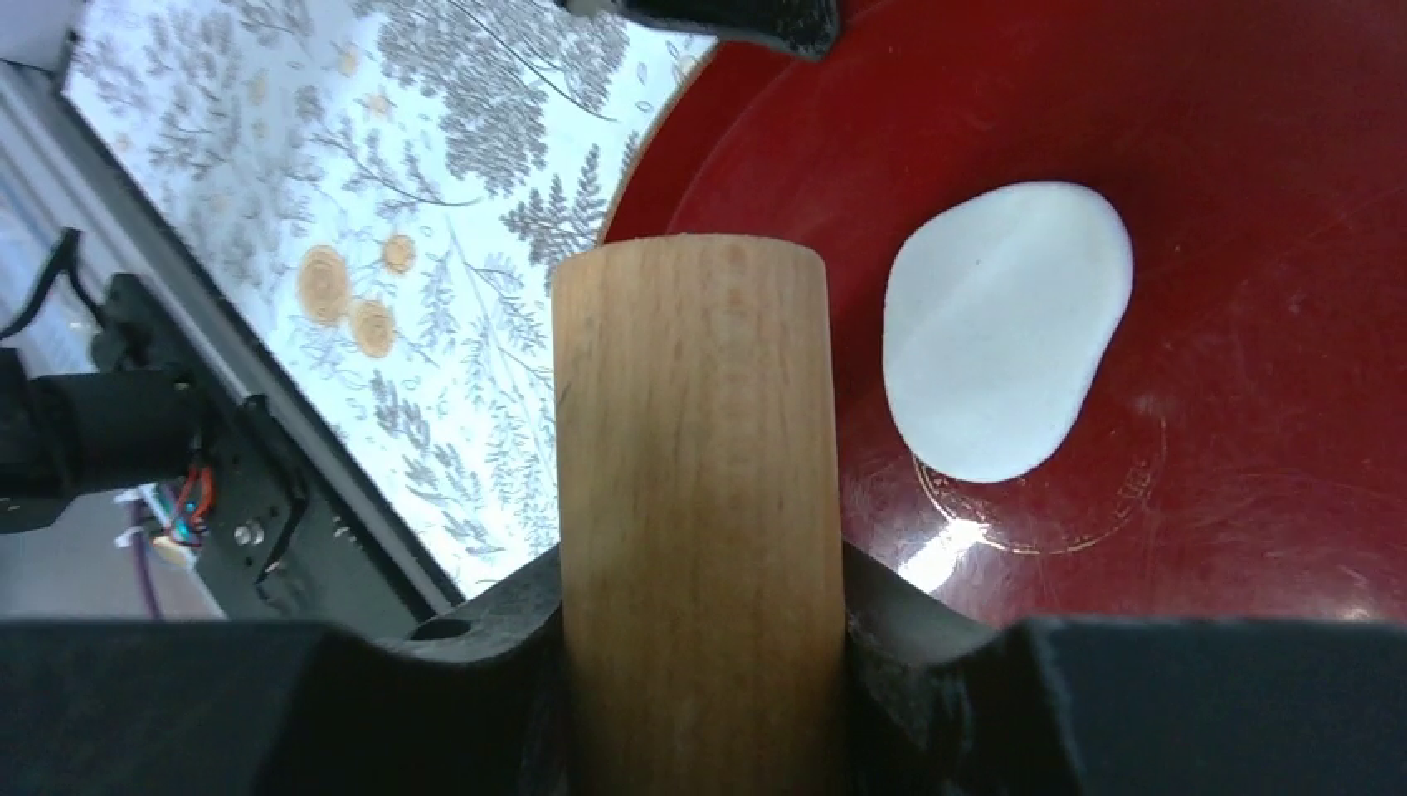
**Question:** Which way, rightward or leftward in the camera's view, must the dough be slid to knock into the smooth wooden rolling pin?
A: leftward
B: rightward
**Answer:** A

**Question:** Spin the picture a full turn in its own plane. Which side of the dough is the smooth wooden rolling pin on then, left or right?
A: left
B: right
**Answer:** A

